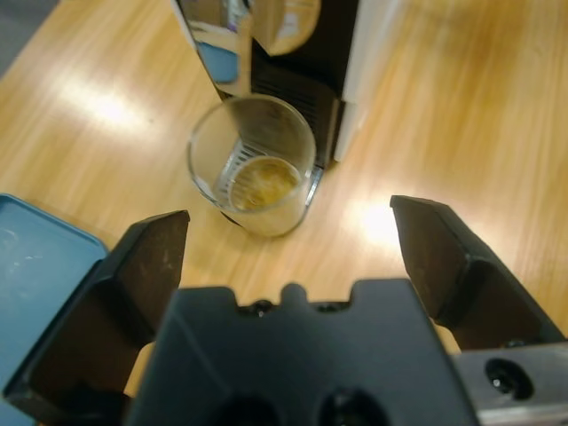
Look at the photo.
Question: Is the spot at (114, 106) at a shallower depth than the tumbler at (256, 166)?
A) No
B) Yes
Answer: A

